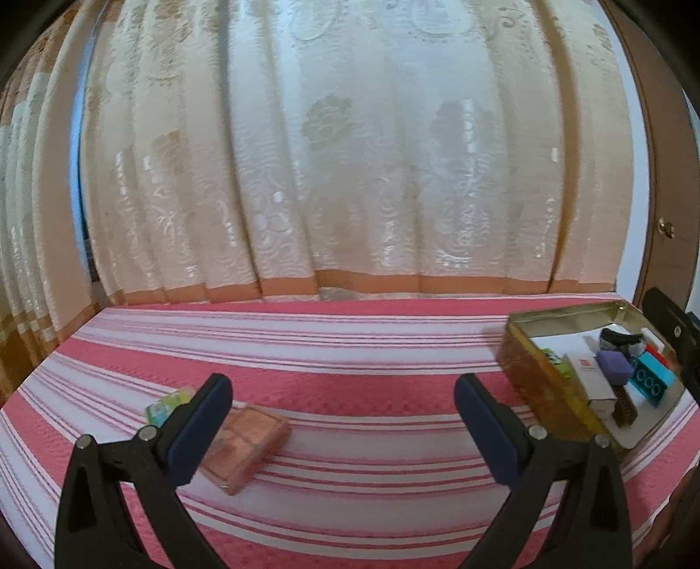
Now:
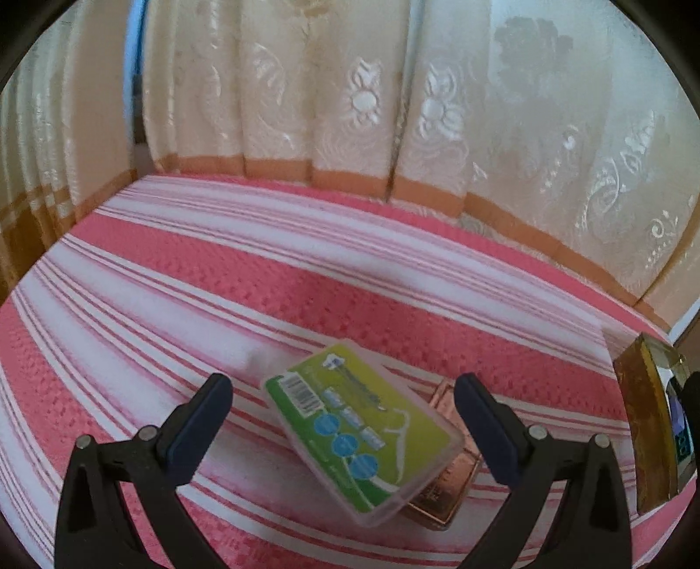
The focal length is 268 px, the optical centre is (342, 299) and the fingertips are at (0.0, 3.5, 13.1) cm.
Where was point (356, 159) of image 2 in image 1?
[230, 275]
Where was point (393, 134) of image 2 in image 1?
[247, 248]
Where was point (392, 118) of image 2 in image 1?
[242, 236]
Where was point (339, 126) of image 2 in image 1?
[213, 253]
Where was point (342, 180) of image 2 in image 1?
[227, 293]
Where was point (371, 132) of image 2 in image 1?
[232, 252]
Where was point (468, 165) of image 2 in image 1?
[305, 251]
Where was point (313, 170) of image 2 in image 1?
[207, 290]
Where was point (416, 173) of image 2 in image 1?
[269, 272]
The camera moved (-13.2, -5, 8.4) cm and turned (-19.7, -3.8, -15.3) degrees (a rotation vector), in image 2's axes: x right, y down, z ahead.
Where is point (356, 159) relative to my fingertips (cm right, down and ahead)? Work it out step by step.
Same point in image 1: (230, 275)
Lens distortion: too large to triangulate
Depth by eye ≈ 27.2 cm
Right of the camera ≈ 1.6 cm
Down from the camera ≈ -15.8 cm
From the fingertips = (right, down, depth) - fingertips = (1.6, -15.8, 27.2) - (0.0, 3.5, 13.1) = (1.6, -19.3, 14.1) cm
Between the fingers? no
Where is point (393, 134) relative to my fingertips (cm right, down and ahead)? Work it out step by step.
Same point in image 1: (247, 248)
Lens distortion: too large to triangulate
Depth by eye ≈ 24.1 cm
Right of the camera ≈ 5.4 cm
Down from the camera ≈ -17.4 cm
From the fingertips = (right, down, depth) - fingertips = (5.4, -17.4, 24.1) - (0.0, 3.5, 13.1) = (5.4, -20.9, 11.0) cm
Between the fingers? no
